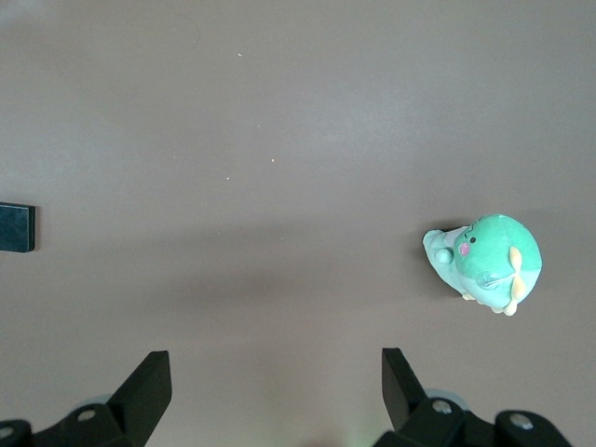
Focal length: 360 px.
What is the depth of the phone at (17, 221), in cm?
65.7
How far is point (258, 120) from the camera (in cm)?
60.2
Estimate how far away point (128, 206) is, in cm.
63.3
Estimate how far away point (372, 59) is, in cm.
58.1
